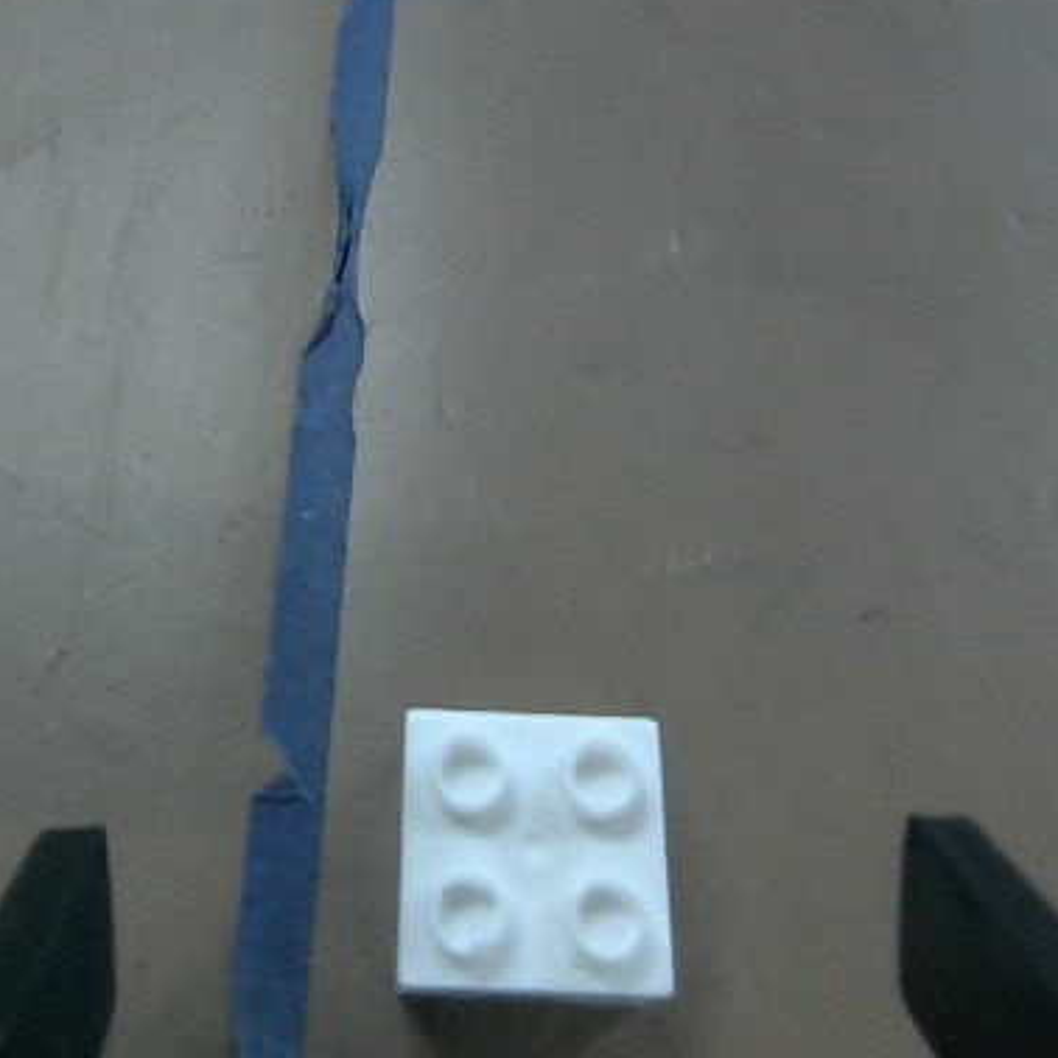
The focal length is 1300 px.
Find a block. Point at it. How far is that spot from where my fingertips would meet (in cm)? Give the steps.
Where the fingertips would meet: pixel (498, 855), depth ~ 16.0 cm
Block: pixel (530, 888), depth ~ 15.2 cm
Ahead = object depth - fingertip depth = 15.2 - 16.0 = -0.8 cm
Right of the fingertips ~ 0.3 cm
Down from the fingertips ~ 0.1 cm
Distance = sqrt(ahead**2 + right**2 + down**2) = sqrt((-0.8)**2 + 0.3**2 + 0.1**2) = 0.9 cm
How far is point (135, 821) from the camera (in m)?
0.176
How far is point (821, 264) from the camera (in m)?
0.215
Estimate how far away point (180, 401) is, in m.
0.205
